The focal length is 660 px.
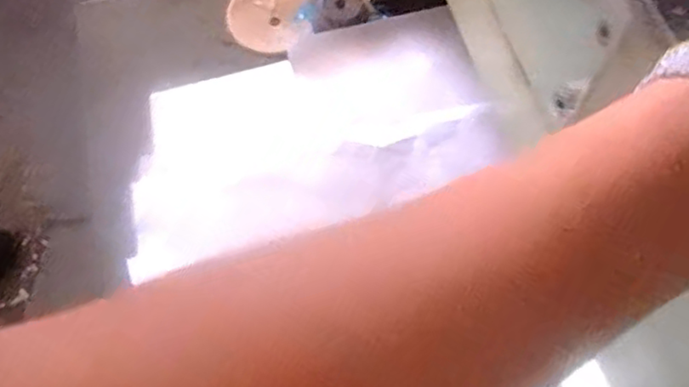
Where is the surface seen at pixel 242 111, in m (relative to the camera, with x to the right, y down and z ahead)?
(-0.115, -0.093, 0.723)

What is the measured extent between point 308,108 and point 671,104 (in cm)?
52.1

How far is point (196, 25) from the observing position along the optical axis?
803 mm

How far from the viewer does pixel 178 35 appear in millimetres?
805

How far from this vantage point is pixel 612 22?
0.323 m

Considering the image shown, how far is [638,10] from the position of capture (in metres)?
0.302

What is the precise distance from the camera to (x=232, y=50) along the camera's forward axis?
0.773m

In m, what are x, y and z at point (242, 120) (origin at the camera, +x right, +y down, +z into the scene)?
(-0.115, -0.083, 0.722)

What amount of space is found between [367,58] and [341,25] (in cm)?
6.4

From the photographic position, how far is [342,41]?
2.415 ft

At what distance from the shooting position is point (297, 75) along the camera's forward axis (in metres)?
0.713

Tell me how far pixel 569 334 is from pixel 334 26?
60.8 cm

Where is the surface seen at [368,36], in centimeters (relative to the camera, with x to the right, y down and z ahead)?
(2.6, -17.9, 73.2)

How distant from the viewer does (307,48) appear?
74.5cm

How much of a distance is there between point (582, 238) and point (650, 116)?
0.043 m

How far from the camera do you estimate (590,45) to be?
0.347 metres
